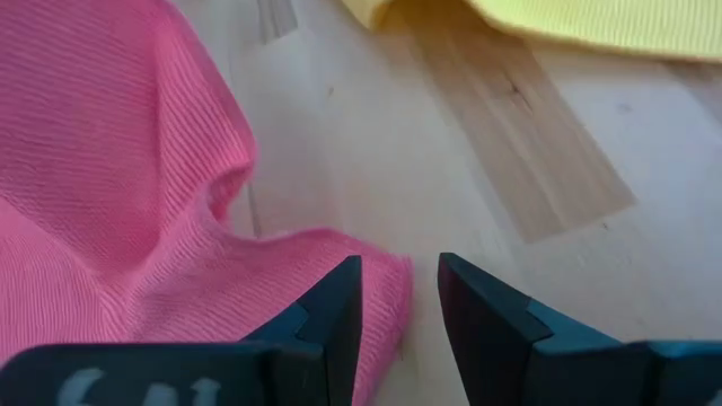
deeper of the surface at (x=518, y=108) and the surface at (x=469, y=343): The surface at (x=518, y=108).
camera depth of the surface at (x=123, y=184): 0.125 m.
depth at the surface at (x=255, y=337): 0.061 m.
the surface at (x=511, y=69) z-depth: 0.148 m.
